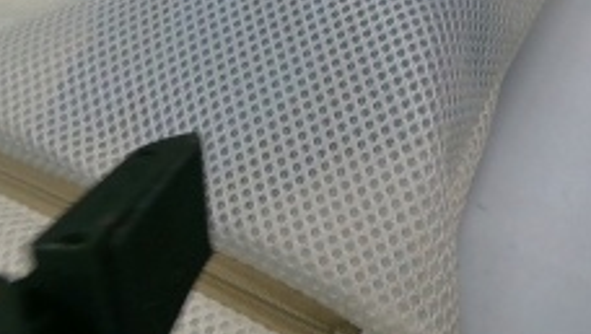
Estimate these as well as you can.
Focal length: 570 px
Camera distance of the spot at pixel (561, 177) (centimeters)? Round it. It's roughly 20 cm from the lens.
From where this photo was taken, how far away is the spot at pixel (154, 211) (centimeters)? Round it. Approximately 8 cm.
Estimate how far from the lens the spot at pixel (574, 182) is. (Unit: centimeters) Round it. The camera is 20 cm from the spot at pixel (574, 182).
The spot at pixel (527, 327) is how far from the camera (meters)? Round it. I'd say 0.17 m.
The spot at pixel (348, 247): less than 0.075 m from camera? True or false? False.
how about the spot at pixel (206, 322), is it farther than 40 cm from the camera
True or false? False.
